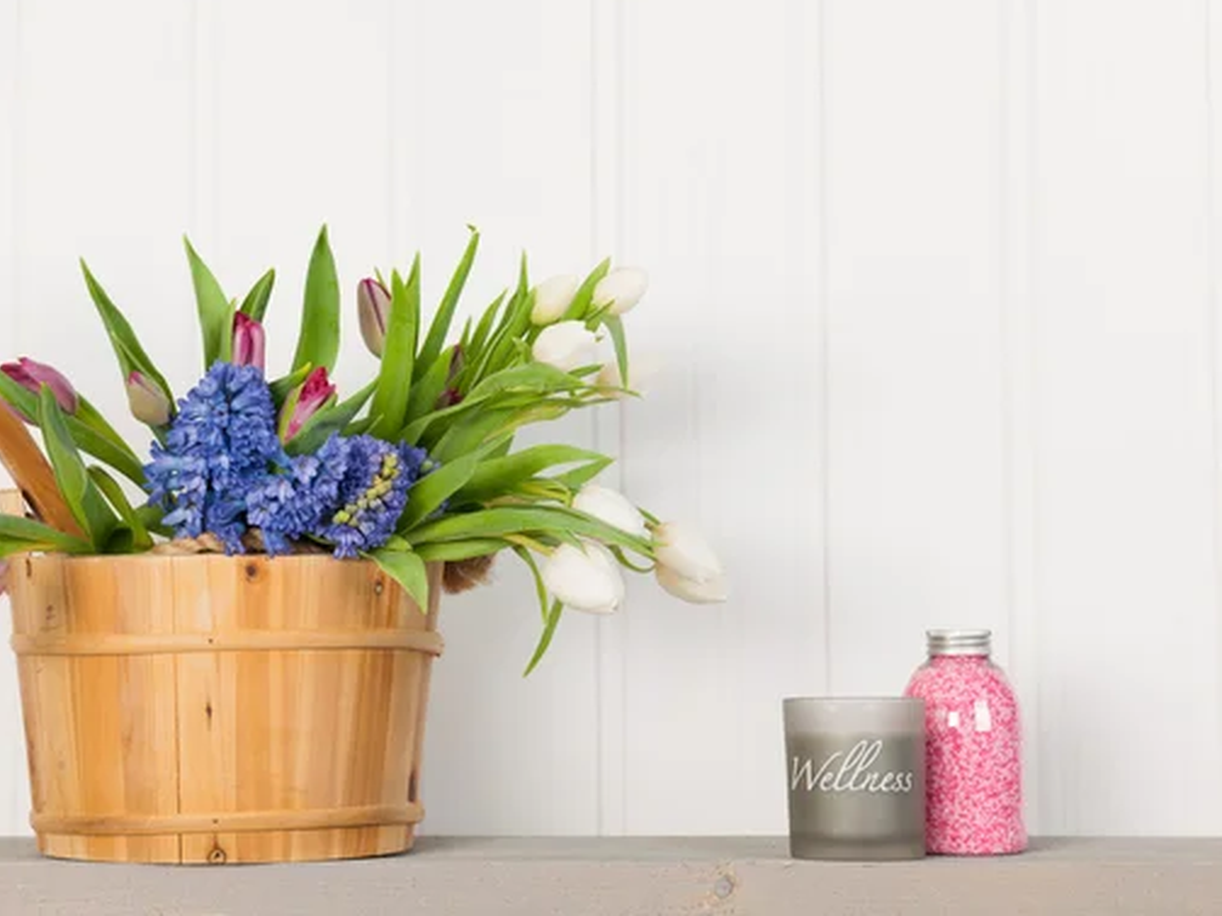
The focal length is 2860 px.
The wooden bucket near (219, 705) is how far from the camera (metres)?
Estimated at 1.546 metres.
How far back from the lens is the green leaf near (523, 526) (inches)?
Approximately 61.8 inches.
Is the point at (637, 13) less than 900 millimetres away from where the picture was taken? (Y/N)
N
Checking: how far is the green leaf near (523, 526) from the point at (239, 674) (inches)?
Approximately 6.9 inches.
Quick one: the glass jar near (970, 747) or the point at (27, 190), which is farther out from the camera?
The point at (27, 190) is further.
